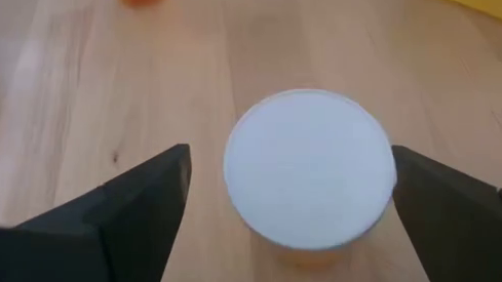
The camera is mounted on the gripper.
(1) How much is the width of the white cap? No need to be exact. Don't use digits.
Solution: five centimetres
